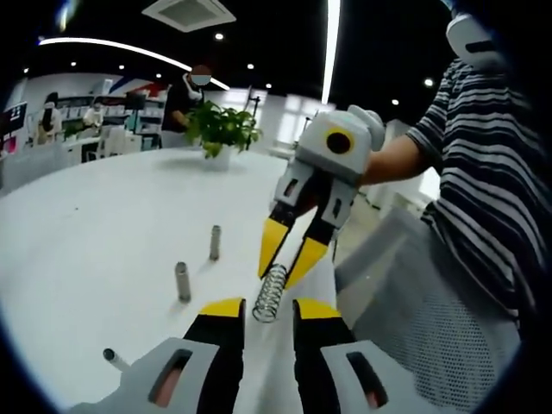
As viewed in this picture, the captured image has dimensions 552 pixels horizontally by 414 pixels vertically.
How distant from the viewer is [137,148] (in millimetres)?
2340

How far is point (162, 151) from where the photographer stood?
3.590ft

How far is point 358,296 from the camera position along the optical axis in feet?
0.873

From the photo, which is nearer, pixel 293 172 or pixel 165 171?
pixel 293 172

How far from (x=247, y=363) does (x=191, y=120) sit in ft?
3.006

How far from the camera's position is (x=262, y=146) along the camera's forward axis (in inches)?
183.11

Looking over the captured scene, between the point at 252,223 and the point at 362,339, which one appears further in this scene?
the point at 252,223

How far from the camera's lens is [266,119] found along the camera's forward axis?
14.537ft

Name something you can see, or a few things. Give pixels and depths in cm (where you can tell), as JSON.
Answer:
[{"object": "potted plant", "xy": [222, 129], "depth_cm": 74.0}, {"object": "dark ceiling", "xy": [260, 35]}]

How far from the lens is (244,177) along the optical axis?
81.1 cm

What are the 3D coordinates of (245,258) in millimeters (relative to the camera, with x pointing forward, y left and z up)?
(297, 47, -74)

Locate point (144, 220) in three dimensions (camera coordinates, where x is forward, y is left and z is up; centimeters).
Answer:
(31.1, 26.8, -1.4)

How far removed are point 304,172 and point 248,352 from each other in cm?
19.9

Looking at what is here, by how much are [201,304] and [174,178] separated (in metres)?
0.537

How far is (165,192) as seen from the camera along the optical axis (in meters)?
0.463

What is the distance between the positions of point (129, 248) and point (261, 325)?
0.779ft

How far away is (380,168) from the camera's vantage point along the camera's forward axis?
27.4 centimetres

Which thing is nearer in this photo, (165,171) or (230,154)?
(165,171)
